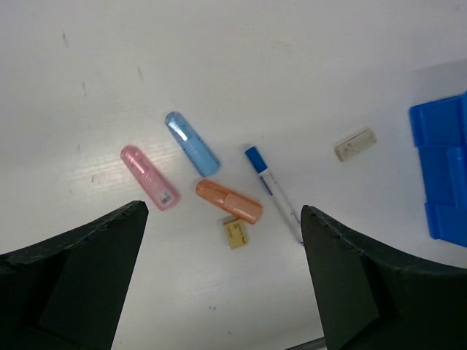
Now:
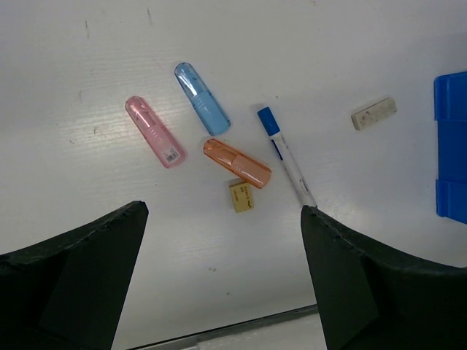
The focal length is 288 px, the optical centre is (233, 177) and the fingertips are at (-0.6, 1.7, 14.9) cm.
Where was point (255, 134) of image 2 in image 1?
[244, 172]
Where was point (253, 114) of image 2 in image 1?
[241, 154]
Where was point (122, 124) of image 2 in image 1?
[118, 171]
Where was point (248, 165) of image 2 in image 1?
[239, 203]
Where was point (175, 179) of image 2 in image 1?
[170, 221]
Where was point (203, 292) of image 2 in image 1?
[205, 333]
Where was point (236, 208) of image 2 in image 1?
[231, 245]
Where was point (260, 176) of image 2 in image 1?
[252, 212]
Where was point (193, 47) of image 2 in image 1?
[181, 97]
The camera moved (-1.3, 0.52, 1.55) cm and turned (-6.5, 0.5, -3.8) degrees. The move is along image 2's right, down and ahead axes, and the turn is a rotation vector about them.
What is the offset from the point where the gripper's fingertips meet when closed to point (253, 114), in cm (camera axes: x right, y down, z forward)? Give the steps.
Match in image 1: (241, 154)
Lens distortion: small
Corrected for the turn = (241, 154) rotated by (6.5, -0.5, 3.8) degrees = (241, 121)
Shift in x = 241 − 253 = -12 px
Pixels from centre = 241 − 233 = 8 px
Depth = (focal length × move right − pixels from centre × move ahead) ÷ shift = (288 × (-1.3) − 8 × 1.55) ÷ (-12) = (-374.4 − 12.4) ÷ (-12) = -386.8 ÷ (-12) = 32.2 cm
Right of the camera = (x − centre x) × depth ÷ focal length = (253 − 233) × 32.2 ÷ 288 = 2.2 cm
Down from the camera = (y − centre y) × depth ÷ focal length = (114 − 177) × 32.2 ÷ 288 = -7.0 cm
Offset = (right, down, depth) − fingertips = (2.2, -7.0, 32.2) − (-0.6, 1.7, 14.9) = (2.8, -8.7, 17.3) cm
Between the fingers? no
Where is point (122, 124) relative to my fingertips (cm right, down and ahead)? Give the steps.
Match in image 1: (118, 171)
Lens distortion: small
Corrected for the turn = (118, 171) rotated by (6.5, -0.5, 3.8) degrees = (116, 130)
Shift in x = 116 − 122 = -6 px, too small to triangulate
Depth by eye ≈ 31.0 cm
Right of the camera ≈ -12.1 cm
Down from the camera ≈ -5.8 cm
Offset = (right, down, depth) − fingertips = (-12.1, -5.8, 31.0) − (-0.6, 1.7, 14.9) = (-11.5, -7.5, 16.1) cm
Between the fingers? no
